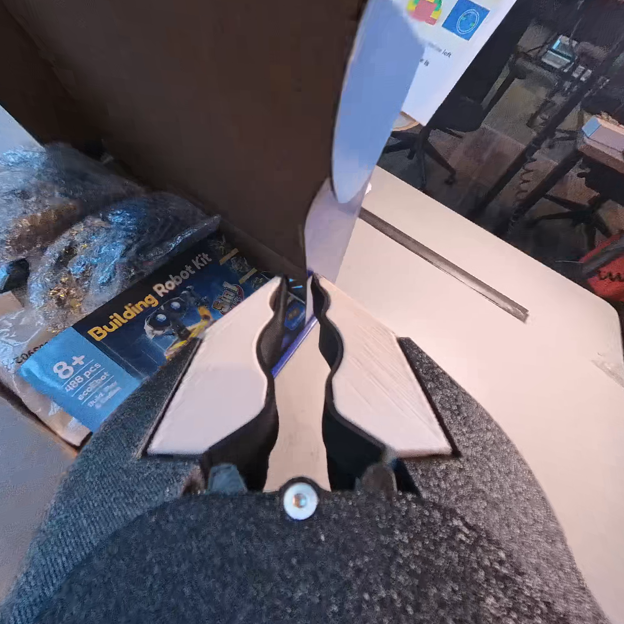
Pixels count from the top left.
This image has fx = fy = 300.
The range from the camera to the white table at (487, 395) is 35 centimetres.
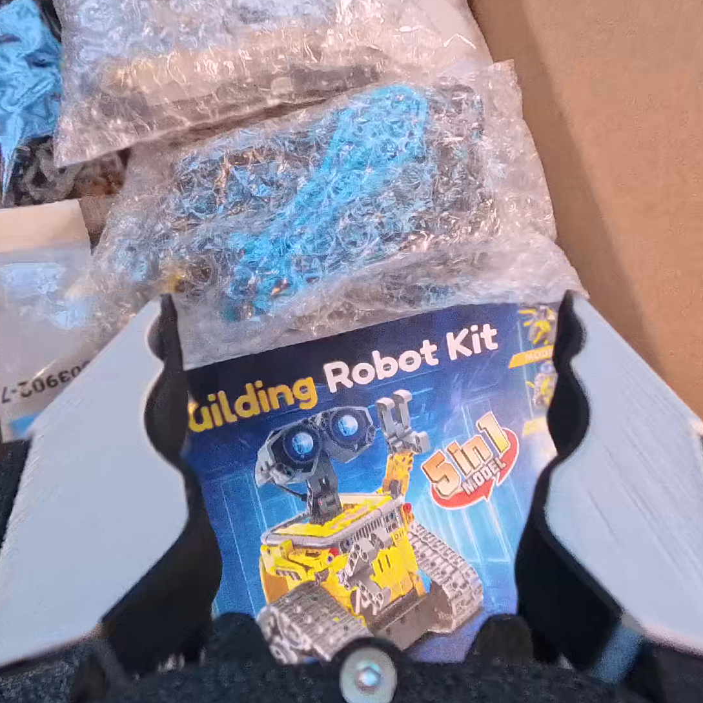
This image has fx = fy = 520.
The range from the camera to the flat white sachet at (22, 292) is 18 centimetres.
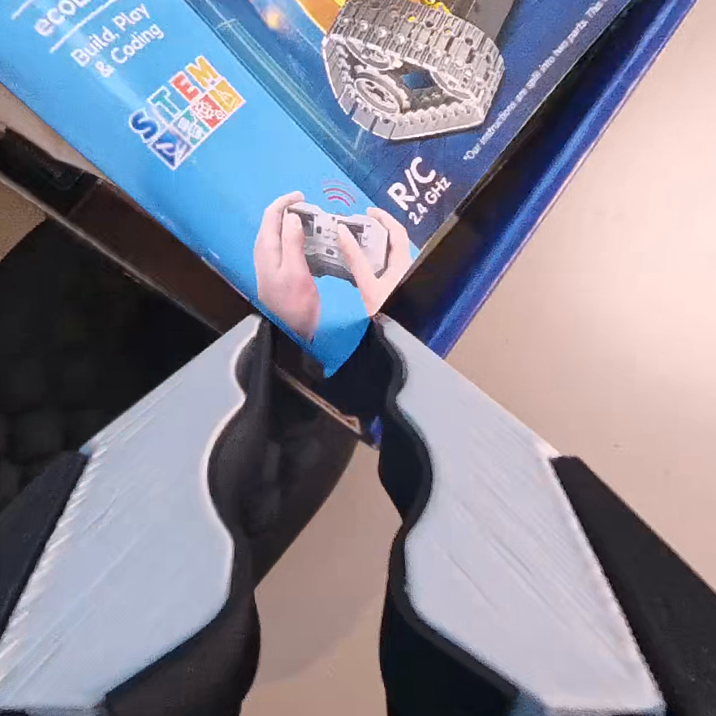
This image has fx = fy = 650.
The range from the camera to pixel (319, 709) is 24 centimetres.
